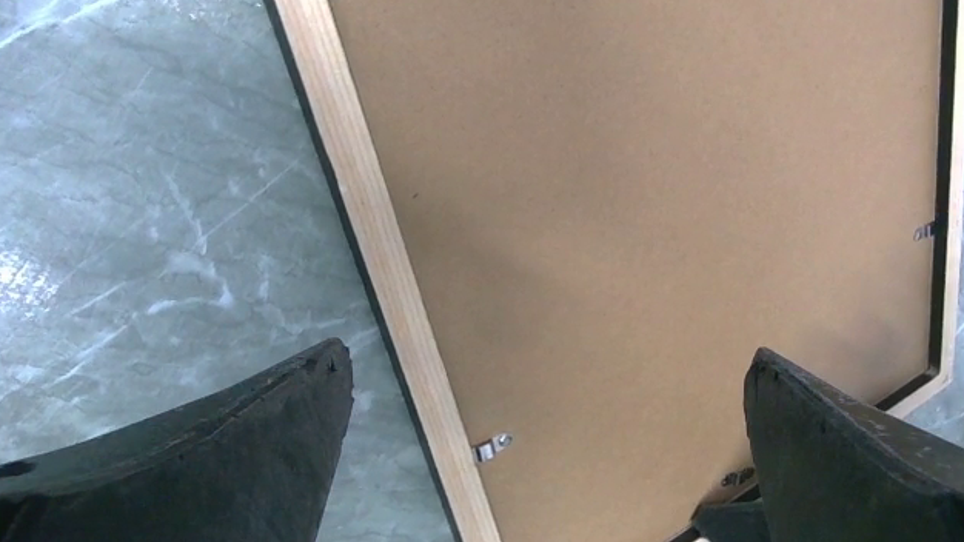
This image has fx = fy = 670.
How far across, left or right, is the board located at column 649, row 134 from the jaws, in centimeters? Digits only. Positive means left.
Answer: -3.5
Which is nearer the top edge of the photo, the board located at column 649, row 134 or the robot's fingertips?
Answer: The board located at column 649, row 134.
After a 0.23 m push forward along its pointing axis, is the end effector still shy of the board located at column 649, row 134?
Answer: No.
